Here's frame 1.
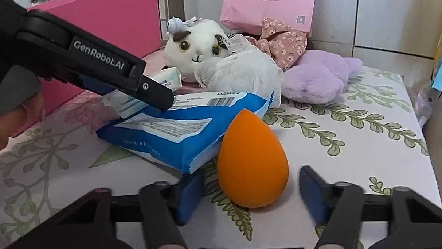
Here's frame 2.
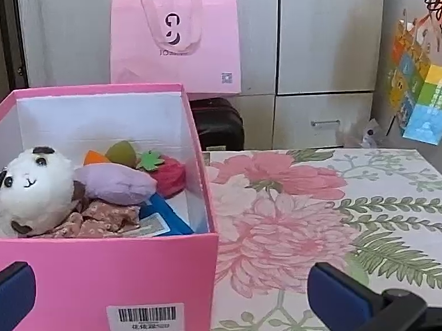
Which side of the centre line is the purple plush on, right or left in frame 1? Right.
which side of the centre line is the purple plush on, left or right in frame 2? Left.
